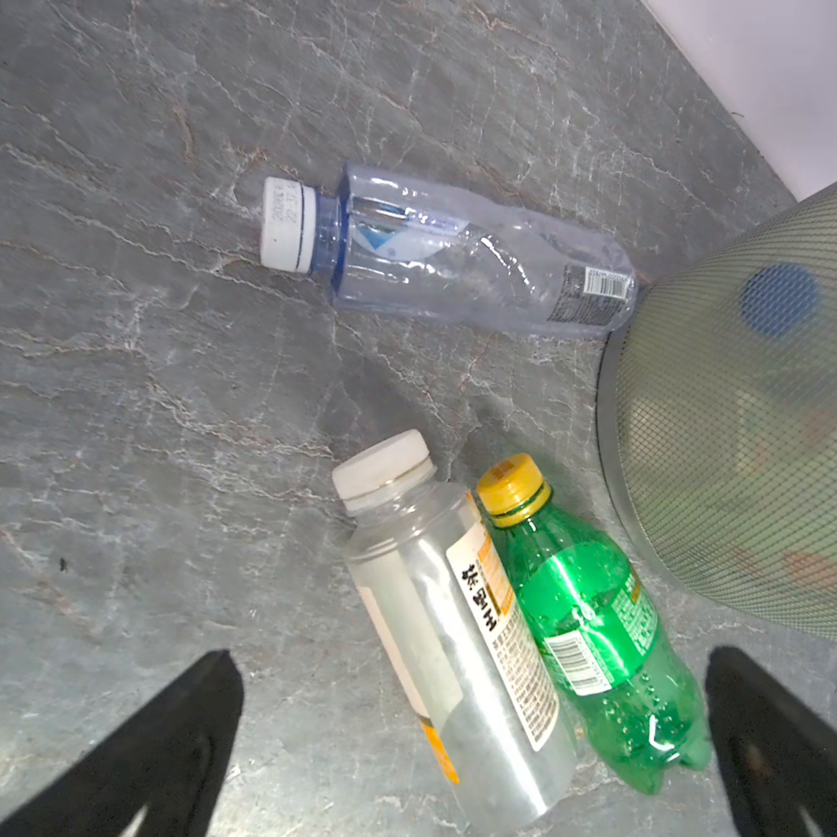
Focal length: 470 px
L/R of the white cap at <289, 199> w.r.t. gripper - Left.
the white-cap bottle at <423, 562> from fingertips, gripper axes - Left: 1.3 cm, down: 3.6 cm, forward: 7.0 cm.
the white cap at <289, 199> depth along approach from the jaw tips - 13.2 cm.
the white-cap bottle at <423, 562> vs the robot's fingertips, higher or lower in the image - Higher.
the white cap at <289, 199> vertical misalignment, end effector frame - Up: 7.5 cm.
